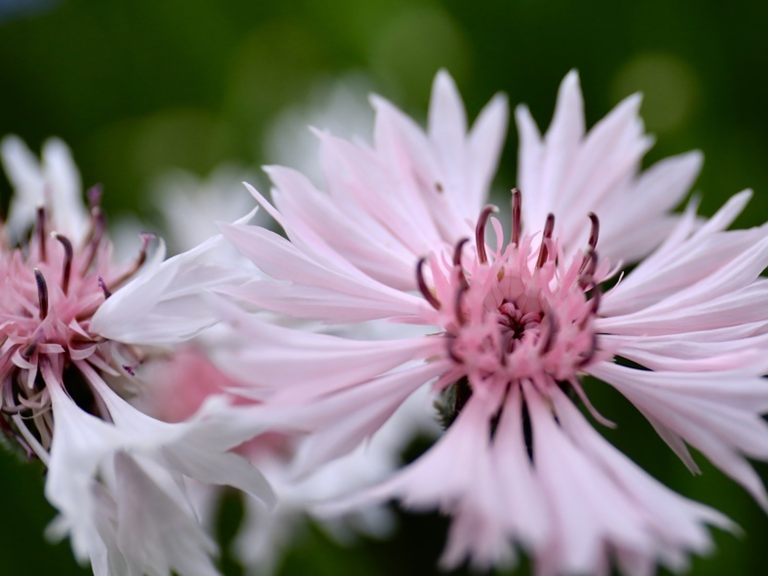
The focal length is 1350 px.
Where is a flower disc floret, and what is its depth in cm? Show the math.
Position in the image: (514, 303)
Edges: (418, 284), (592, 320)
Size in pixels = √((592 - 418)² + (320 - 284)²) = 178 px
Real size ≈ 1.3 cm
Distance = focal length · real size / size in pixels = 1350 · 1.3 / 178 = 9.9 cm
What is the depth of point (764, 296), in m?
0.095
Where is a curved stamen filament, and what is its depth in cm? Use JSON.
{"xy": [482, 232], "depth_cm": 10.1}
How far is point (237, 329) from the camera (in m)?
0.087
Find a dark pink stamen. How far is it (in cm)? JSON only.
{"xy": [66, 260], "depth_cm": 10.5}
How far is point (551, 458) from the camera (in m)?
0.088
